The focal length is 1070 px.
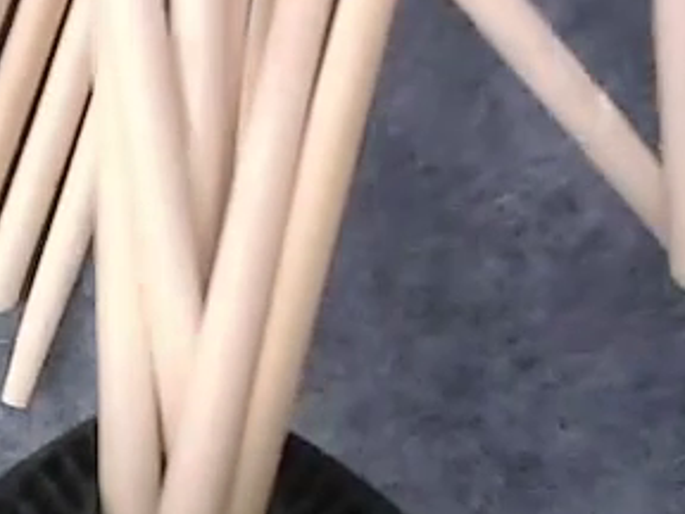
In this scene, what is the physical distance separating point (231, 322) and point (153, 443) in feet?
0.054

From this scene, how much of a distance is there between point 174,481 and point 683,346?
0.301ft

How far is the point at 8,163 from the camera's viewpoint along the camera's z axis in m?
0.144

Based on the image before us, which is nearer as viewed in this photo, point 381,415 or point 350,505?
point 350,505

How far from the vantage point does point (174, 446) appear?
0.105m

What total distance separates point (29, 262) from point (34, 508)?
0.049 m

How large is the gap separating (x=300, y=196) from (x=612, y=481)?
0.286 ft

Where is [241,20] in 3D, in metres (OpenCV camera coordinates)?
(-0.010, -0.023, 0.106)

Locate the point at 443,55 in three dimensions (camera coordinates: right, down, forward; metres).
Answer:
(0.014, -0.028, 0.153)

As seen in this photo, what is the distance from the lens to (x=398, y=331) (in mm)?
160

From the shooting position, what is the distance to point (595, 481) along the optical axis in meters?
0.168

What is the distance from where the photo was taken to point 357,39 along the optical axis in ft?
0.350

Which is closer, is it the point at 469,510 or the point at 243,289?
the point at 243,289

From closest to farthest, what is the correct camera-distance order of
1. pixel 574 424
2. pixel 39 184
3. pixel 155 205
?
pixel 155 205 → pixel 39 184 → pixel 574 424

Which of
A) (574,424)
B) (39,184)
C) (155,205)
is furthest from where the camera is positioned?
(574,424)

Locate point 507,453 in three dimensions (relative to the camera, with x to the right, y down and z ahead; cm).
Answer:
(2.5, 3.0, 16.5)

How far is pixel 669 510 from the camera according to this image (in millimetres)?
170

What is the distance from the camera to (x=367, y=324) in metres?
0.159

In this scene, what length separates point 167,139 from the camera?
0.101 metres

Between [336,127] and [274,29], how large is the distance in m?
0.011

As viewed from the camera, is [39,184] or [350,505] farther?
[39,184]

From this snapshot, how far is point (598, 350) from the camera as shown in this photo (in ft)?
0.539
